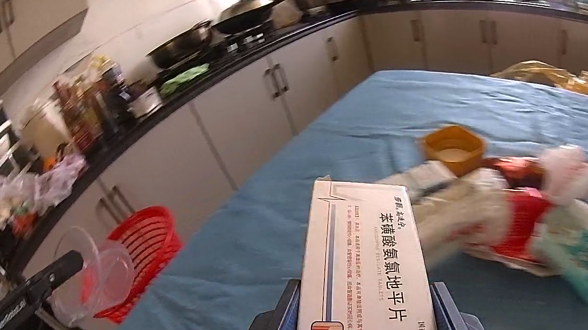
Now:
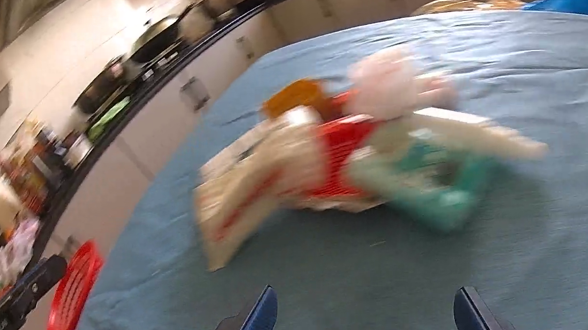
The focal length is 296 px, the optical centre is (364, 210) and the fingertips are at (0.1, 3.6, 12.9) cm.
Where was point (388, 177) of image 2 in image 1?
[562, 255]
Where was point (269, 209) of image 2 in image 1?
[449, 253]
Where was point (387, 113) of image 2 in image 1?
[564, 201]
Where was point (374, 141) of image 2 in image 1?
[548, 220]
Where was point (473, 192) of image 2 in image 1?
out of view
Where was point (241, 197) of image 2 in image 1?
[437, 238]
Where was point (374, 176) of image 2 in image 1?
[552, 251]
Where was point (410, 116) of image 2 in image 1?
[573, 205]
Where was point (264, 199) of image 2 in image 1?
[453, 244]
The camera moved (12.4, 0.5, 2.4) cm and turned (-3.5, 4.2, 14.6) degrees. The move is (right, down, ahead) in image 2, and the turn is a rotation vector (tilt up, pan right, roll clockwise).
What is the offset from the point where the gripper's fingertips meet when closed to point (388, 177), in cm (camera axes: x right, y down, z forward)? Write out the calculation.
Same point in image 1: (562, 255)
Lens distortion: too large to triangulate
Depth by eye ≈ 17.3 cm
Right of the camera = (x - centre x) · depth / focal length = (388 - 364) · 17.3 / 296 = 1.4 cm
Down from the camera = (y - centre y) · depth / focal length = (177 - 210) · 17.3 / 296 = -1.9 cm
Offset = (right, down, depth) - fingertips = (1.4, -1.9, 17.3) - (0.1, 3.6, 12.9) = (1.3, -5.5, 4.4) cm
Between the fingers? no
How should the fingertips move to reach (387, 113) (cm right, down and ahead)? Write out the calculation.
Same point in image 1: (564, 201)
Lens distortion: too large to triangulate
Depth by eye ≈ 18.5 cm
Right of the camera ≈ 1.5 cm
Down from the camera ≈ -6.3 cm
Offset = (right, down, depth) - fingertips = (1.5, -6.3, 18.5) - (0.1, 3.6, 12.9) = (1.4, -9.9, 5.6) cm
Between the fingers? no
